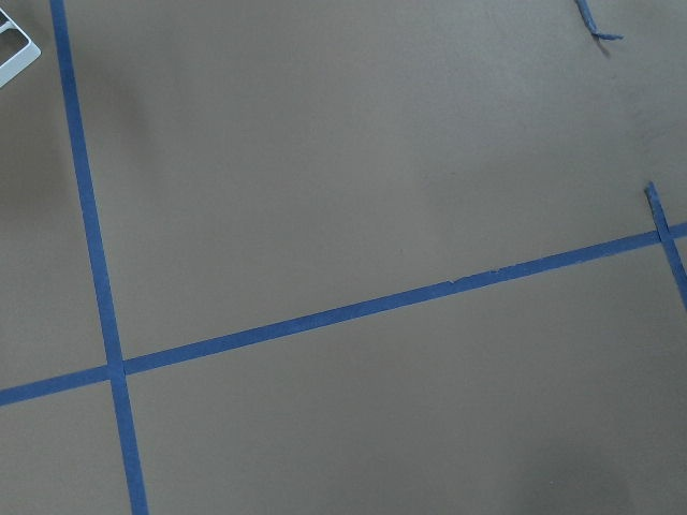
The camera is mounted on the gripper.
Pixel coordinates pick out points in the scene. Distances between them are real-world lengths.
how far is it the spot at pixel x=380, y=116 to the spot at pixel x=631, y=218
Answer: roughly 8.0in
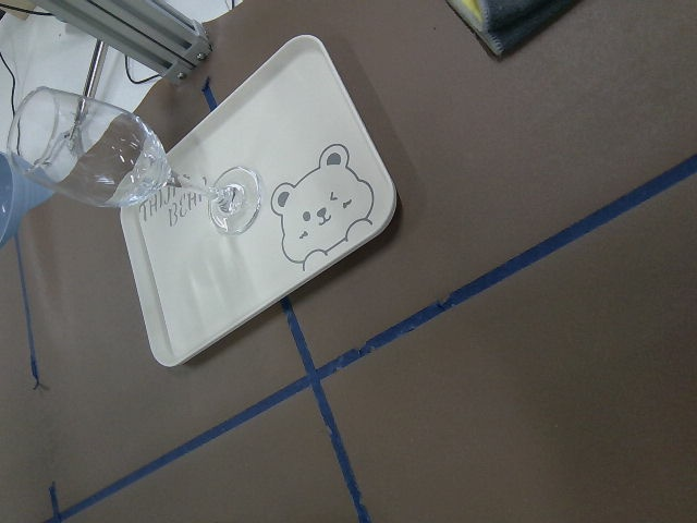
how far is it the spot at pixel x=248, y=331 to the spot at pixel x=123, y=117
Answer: roughly 8.4in
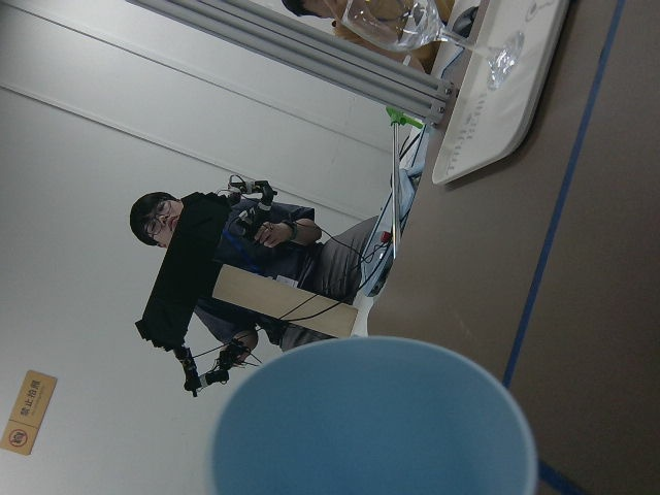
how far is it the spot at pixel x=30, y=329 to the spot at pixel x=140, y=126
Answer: roughly 46.0in
